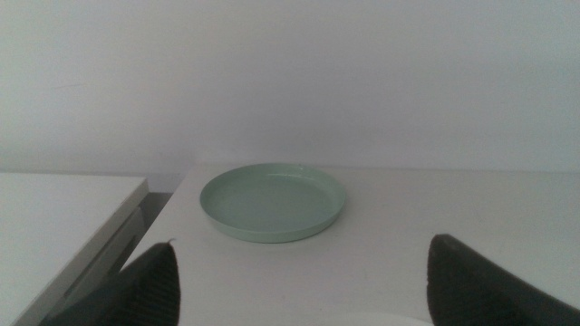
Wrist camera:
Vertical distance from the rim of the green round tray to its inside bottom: 0.017 metres
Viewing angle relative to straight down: 66°
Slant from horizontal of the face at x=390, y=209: 0°
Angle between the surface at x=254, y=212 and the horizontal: 1°
